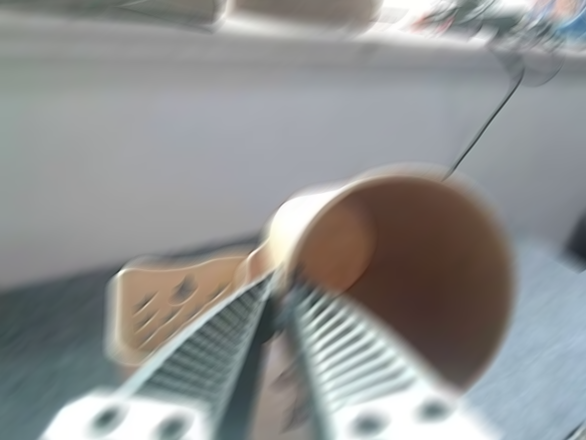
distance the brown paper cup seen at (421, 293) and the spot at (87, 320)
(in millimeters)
Estimated: 367mm.

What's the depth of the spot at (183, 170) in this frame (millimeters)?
I'd say 472mm.

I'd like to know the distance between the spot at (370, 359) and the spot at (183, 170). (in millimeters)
About 416mm, straight-line.

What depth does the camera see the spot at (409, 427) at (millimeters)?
About 71mm from the camera.

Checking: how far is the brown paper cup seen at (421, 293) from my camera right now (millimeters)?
174mm from the camera.

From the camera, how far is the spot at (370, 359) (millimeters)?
Somewhere near 90mm.

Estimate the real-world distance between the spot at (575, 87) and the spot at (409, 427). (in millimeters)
The distance is about 929mm.

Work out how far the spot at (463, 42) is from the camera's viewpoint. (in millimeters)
587mm from the camera.

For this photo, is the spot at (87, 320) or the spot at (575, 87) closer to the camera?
The spot at (87, 320).

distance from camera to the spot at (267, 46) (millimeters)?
Somewhere near 439mm.

